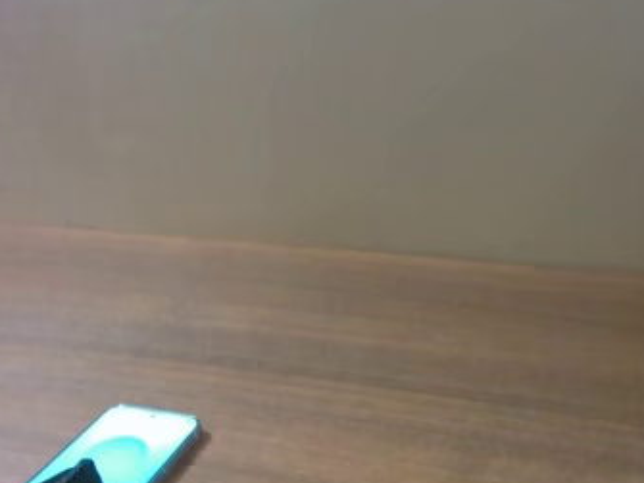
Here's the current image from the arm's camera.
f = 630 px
For this image, determine the depth of pixel (256, 228). In cm, please. Tell me briefly.
Seen from the camera, pixel (256, 228) lies at a depth of 69.4cm.
What's the z-distance of pixel (427, 76) from the camera? In cm, please. Tell me briefly.
The depth of pixel (427, 76) is 57.4cm.
Who's farther from the camera here, pixel (173, 374) or pixel (468, 2)? Tell me briefly.
When pixel (173, 374) and pixel (468, 2) are compared by camera distance, the farther is pixel (468, 2).
dist pixel (468, 2) to pixel (427, 76)? In cm, please. Tell me briefly.
The segment joining pixel (468, 2) and pixel (427, 76) has a length of 7.2cm.
Give me the range from the camera to pixel (254, 22). In cm, please. Tell me briefly.
The camera is separated from pixel (254, 22) by 60.9cm.
Distance of pixel (183, 81) from the lens? In cm, please. Tell me briefly.
Measured from the camera, pixel (183, 81) is 65.7cm away.
